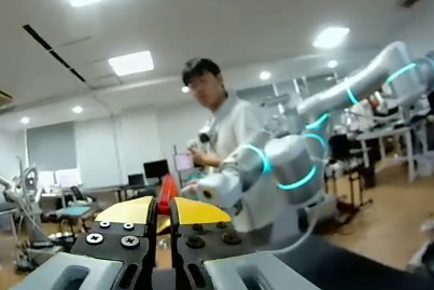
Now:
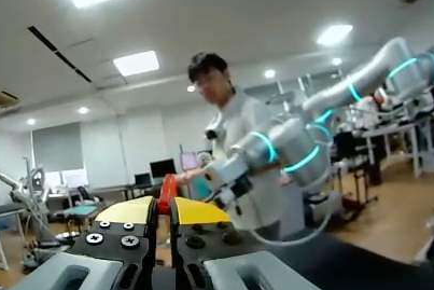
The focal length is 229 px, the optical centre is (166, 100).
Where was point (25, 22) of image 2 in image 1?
[19, 20]
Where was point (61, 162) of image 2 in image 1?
[55, 161]
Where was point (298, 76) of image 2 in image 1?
[294, 78]
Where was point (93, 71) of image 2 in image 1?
[87, 71]
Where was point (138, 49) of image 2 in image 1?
[133, 49]
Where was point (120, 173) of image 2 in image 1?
[113, 173]
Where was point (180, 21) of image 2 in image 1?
[176, 21]
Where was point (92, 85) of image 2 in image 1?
[86, 85]
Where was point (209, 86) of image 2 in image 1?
[202, 89]
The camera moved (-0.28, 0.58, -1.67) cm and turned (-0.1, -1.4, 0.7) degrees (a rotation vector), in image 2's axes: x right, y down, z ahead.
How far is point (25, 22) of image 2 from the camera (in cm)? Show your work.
In image 1: (19, 20)
Lens distortion: too large to triangulate
Depth ~ 186.3 cm
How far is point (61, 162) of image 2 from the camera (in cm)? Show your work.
In image 1: (55, 161)
Lens distortion: too large to triangulate
Depth ~ 515.1 cm
